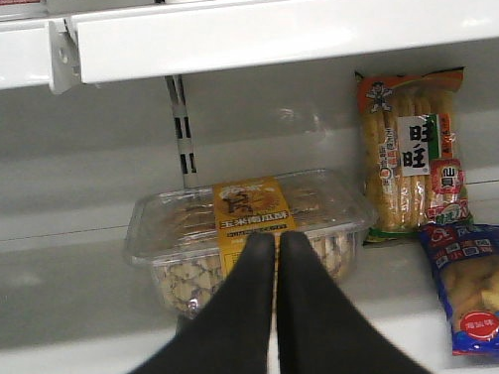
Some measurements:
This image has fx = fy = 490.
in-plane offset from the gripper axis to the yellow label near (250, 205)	1.1 inches to the left, 6.5 inches down.
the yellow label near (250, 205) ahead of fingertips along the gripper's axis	13.4 inches.
